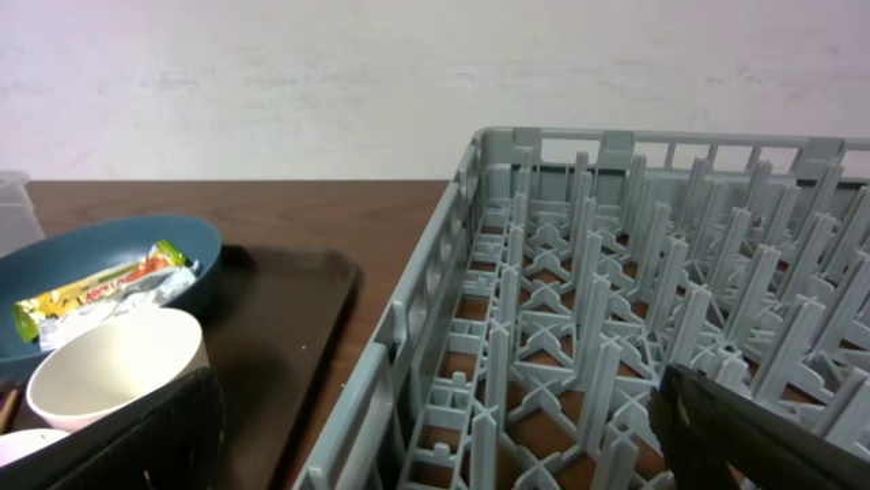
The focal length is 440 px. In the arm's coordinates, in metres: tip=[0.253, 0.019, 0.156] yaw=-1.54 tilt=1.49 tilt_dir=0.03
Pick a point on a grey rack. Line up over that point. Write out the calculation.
Grey rack: pixel (681, 260)
Where the gripper would land: below the image
Gap right in the image ≈ 0.159 m
Gap up in the image ≈ 0.181 m
Image right, in the arm's axes = (cos(yaw), sin(yaw)) = (cos(-1.54), sin(-1.54)) = (0.031, -1.000)
Image up, in the arm's axes = (-sin(yaw), cos(yaw)) = (1.000, 0.031)
Move = gap right * image right + gap up * image up = 0.159 * (0.031, -1.000) + 0.181 * (1.000, 0.031) = (0.186, -0.153) m
New position = tip + move = (0.253, 0.019) + (0.186, -0.153) = (0.439, -0.134) m
Length of the move = sqrt(0.186^2 + (-0.153)^2) = 0.241 m
Already lined up (within 0.02 m)? 0.241 >= 0.02, so no
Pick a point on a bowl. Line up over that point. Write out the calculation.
Bowl: pixel (140, 349)
Where the gripper would land: below the image
Gap right in the image ≈ -0.173 m
Gap up in the image ≈ 0.122 m
Image right, in the arm's axes = (cos(yaw), sin(yaw)) = (cos(-1.54), sin(-1.54)) = (0.031, -1.000)
Image up, in the arm's axes = (-sin(yaw), cos(yaw)) = (1.000, 0.031)
Move = gap right * image right + gap up * image up = -0.173 * (0.031, -1.000) + 0.122 * (1.000, 0.031) = (0.117, 0.177) m
New position = tip + move = (0.253, 0.019) + (0.117, 0.177) = (0.370, 0.196) m
Length of the move = sqrt(0.117^2 + 0.177^2) = 0.212 m
Already lined up (within 0.02 m)? 0.212 >= 0.02, so no
